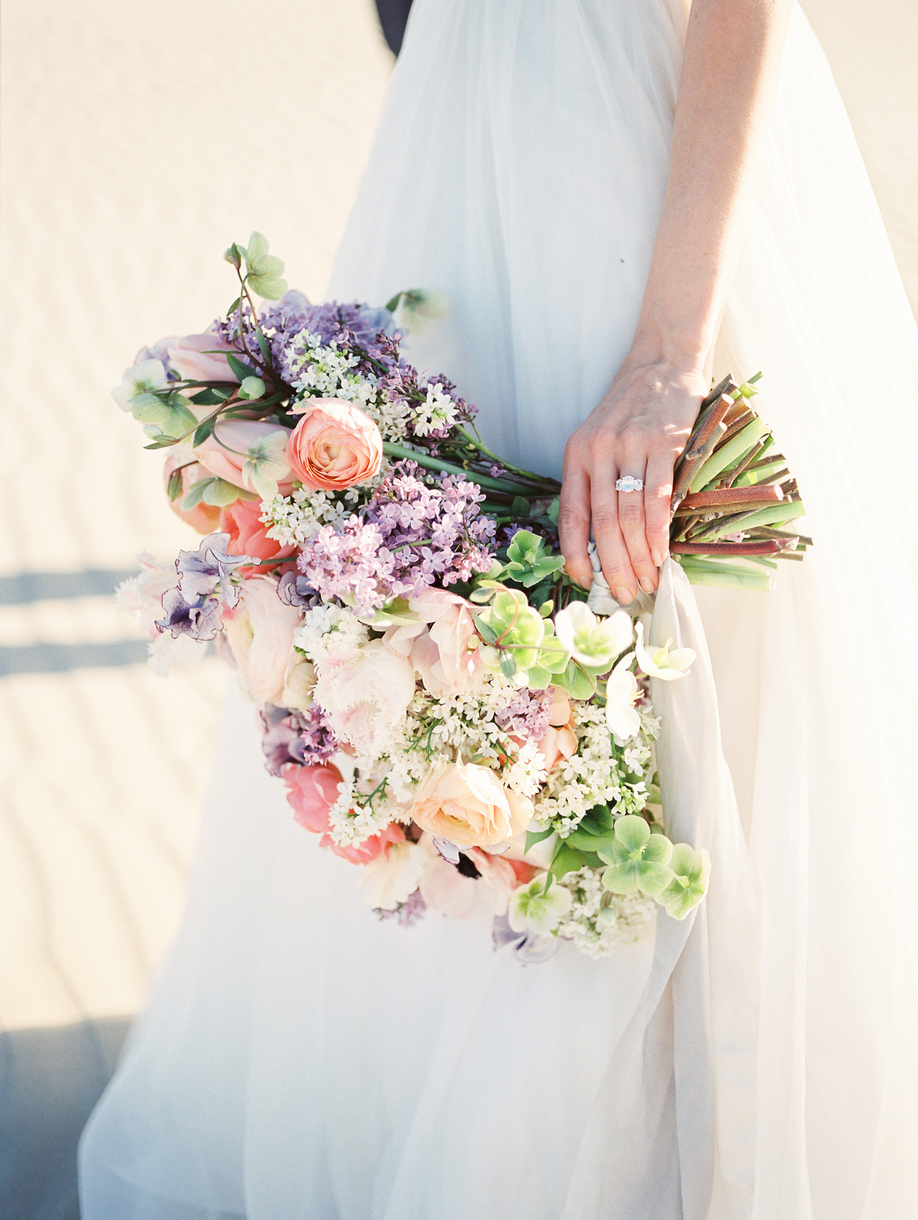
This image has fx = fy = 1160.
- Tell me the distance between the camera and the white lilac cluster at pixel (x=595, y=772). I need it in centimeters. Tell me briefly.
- Around 69.8 cm.
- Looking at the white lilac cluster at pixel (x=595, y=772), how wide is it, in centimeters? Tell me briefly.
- It's about 7.5 cm across.
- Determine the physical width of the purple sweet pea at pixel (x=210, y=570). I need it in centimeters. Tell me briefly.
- It's about 4.4 cm across.
